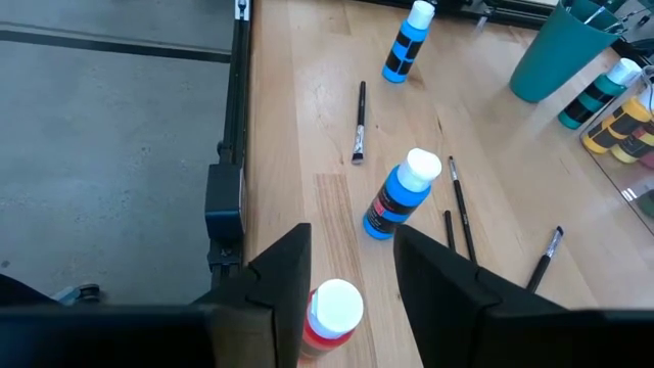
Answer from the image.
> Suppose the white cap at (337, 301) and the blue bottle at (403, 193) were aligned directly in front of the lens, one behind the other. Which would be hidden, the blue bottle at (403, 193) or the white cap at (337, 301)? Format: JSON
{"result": "the blue bottle"}
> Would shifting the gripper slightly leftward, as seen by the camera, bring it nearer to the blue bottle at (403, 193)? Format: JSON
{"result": "no"}
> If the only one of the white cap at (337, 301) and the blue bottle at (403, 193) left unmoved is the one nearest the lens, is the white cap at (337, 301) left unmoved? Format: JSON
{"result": "yes"}
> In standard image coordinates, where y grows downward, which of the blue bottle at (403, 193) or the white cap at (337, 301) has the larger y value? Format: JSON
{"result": "the white cap"}
